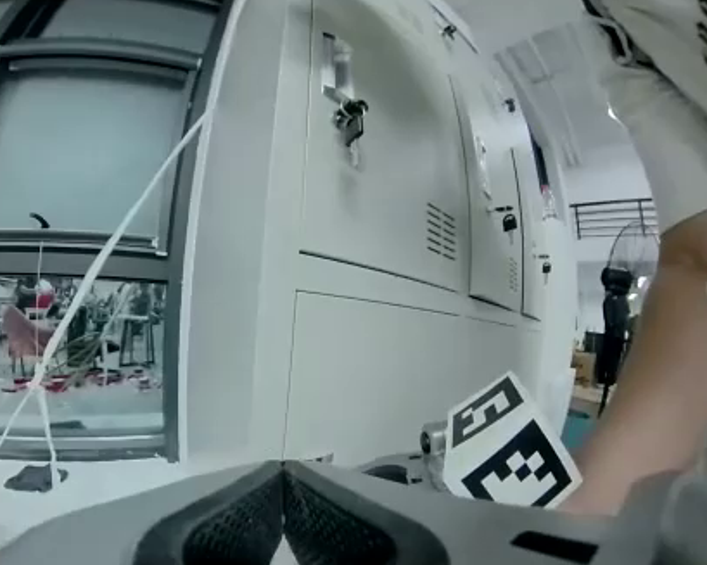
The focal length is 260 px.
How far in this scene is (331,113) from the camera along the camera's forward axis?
0.247 m

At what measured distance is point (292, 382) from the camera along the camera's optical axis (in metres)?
0.195

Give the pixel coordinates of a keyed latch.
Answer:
[343, 90]

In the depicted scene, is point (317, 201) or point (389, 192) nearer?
point (317, 201)

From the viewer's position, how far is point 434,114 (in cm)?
38.8

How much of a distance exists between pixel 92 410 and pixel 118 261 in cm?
56.7

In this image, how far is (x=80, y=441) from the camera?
45.0 centimetres

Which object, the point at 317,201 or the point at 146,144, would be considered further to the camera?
the point at 146,144

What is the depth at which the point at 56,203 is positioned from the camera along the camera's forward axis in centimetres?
50.0

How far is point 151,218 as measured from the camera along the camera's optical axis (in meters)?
0.684

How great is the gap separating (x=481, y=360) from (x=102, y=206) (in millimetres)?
1085

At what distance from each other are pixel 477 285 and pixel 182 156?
939mm

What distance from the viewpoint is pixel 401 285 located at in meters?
0.292

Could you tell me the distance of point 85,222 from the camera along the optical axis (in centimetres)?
55.3

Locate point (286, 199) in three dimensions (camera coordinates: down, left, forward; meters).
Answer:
(-0.068, 0.051, 0.205)

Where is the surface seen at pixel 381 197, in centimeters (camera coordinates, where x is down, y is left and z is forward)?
(-8.8, -3.0, 28.0)

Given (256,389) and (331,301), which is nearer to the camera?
(256,389)

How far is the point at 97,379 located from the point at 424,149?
3.642ft
